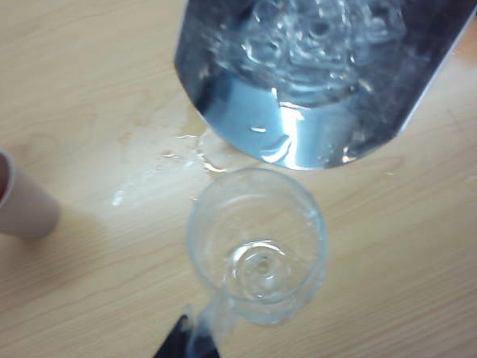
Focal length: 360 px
> Robot self-check: advance 40cm in gripper direction; still short of the beige paper cup?
No.
> hmm, the beige paper cup... left of my hand or right?
Left.
